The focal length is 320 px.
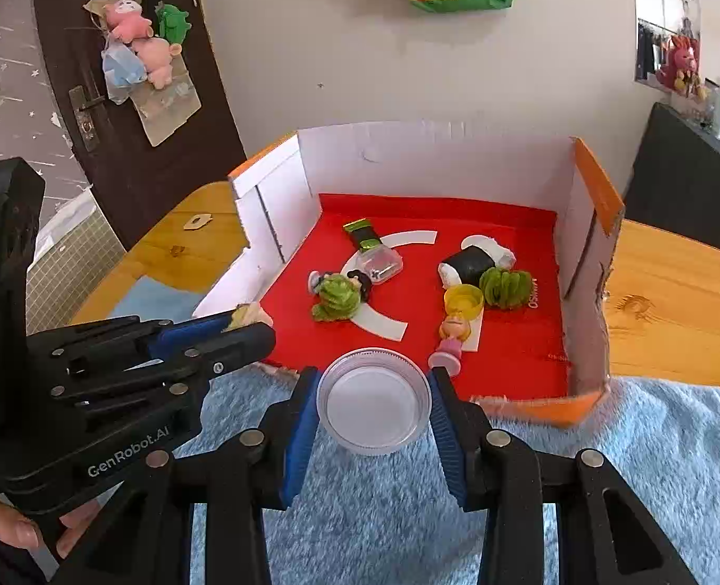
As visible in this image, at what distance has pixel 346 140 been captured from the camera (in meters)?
0.300

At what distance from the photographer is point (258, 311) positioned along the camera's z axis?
159 millimetres

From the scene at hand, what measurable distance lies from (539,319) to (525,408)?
105mm

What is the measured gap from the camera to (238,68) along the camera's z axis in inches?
46.07

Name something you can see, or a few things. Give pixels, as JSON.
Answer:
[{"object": "wooden table", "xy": [690, 300]}, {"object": "blue towel", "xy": [637, 484]}]

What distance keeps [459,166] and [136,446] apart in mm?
308

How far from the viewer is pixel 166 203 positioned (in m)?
1.167

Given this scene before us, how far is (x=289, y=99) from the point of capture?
4.040 feet

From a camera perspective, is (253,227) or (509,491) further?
(253,227)

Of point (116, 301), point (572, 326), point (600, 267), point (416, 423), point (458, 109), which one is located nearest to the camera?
point (416, 423)

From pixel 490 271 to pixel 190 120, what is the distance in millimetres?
1472

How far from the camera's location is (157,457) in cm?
6.4

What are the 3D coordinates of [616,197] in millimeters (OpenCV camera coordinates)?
(140, -53, 131)

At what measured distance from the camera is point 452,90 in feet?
3.196

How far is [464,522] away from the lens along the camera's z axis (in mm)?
140

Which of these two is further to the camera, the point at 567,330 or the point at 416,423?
the point at 567,330

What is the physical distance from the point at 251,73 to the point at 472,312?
150.3 cm

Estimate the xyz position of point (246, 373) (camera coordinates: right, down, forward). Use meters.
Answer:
(-0.089, 0.063, 0.238)
